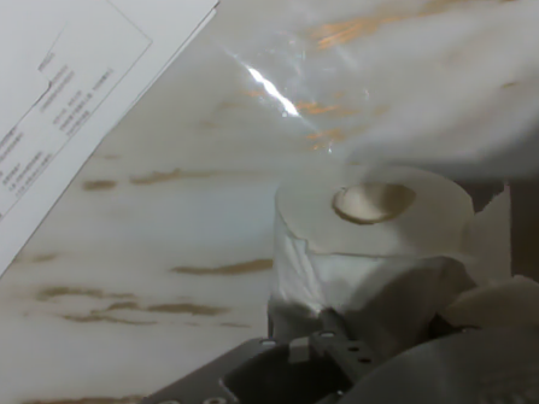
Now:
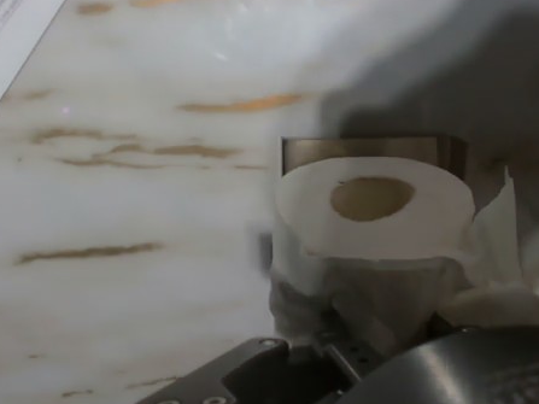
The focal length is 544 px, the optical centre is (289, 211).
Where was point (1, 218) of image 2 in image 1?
[5, 367]
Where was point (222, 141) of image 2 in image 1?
[210, 302]
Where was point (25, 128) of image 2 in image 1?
[33, 287]
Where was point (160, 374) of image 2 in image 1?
out of view
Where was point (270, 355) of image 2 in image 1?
on the gripper
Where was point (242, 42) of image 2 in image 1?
[230, 215]
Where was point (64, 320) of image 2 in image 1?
out of view
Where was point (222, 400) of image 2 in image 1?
on the gripper
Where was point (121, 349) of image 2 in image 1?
out of view
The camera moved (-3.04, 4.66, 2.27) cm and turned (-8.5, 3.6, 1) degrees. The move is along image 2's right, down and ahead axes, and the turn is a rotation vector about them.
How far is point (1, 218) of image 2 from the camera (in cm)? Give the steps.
Same point in image 1: (5, 367)
Lens distortion: small
Corrected for the turn = (5, 367) rotated by (8.5, -3.6, -1) degrees = (-28, 292)
Shift in y = 292 - 218 = 74 px
Pixels from centre = 292 - 211 = 81 px
Depth = (focal length × move down - pixels from centre × move ahead) / shift = (544 × 4.66 - 81 × 2.27) / 74 = (2535.04 - 183.87) / 74 = 2351.17 / 74 = 31.8 cm
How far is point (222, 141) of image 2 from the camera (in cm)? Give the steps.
Same point in image 1: (210, 302)
Lens distortion: small
Corrected for the turn = (210, 302) rotated by (8.5, -3.6, -1) degrees = (177, 223)
Shift in y = 223 - 141 = 82 px
Pixels from centre = 223 - 211 = 12 px
Depth = (focal length × move down - pixels from centre × move ahead) / shift = (544 × 4.66 - 12 × 2.27) / 82 = (2535.04 - 27.24) / 82 = 2507.8 / 82 = 30.6 cm
